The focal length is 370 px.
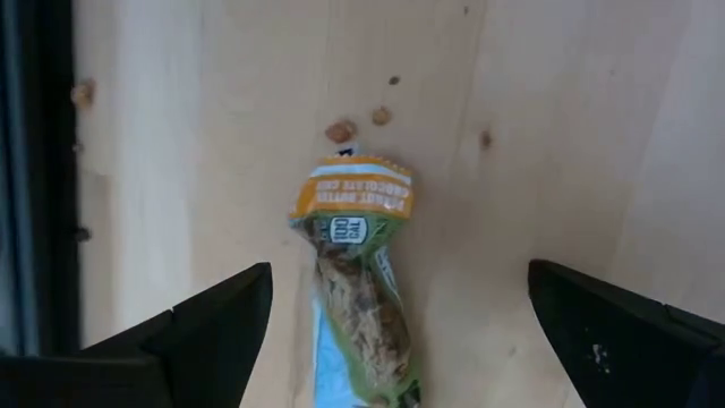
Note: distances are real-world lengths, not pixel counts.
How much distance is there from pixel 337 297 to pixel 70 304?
0.15 meters

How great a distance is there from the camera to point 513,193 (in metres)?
0.11

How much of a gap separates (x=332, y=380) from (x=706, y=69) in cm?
13.3

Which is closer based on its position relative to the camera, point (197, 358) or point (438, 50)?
point (197, 358)

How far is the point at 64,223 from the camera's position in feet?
0.53

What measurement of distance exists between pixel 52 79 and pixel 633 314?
0.680 ft

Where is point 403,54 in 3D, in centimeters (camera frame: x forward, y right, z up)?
(10.8, 1.1, 4.5)

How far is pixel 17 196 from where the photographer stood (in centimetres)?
15.0

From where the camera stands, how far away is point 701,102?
3.49 inches

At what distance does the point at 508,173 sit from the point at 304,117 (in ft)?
0.22

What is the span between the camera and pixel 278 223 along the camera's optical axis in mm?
133

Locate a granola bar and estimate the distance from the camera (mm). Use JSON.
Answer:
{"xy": [357, 282], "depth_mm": 106}

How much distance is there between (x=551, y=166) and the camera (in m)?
0.10

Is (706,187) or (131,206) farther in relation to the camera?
(131,206)

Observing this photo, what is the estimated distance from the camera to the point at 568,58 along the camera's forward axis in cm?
9.6

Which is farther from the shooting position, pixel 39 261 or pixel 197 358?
pixel 39 261

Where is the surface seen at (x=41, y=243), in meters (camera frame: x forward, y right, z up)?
(0.156, -0.140, -0.015)

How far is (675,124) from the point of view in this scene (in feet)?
0.30
